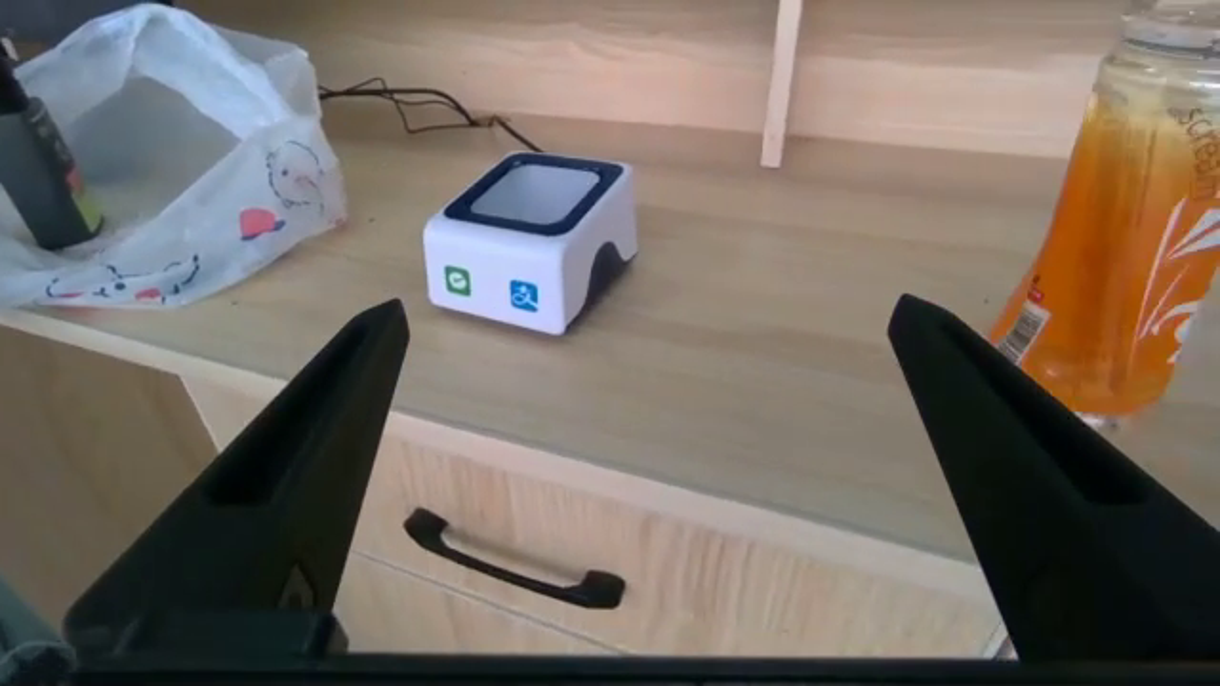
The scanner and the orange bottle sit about 26.2 centimeters from each other.
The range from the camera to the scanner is 33.7 centimeters.
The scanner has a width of 13.6 centimeters.
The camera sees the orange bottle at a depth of 22.7 centimeters.
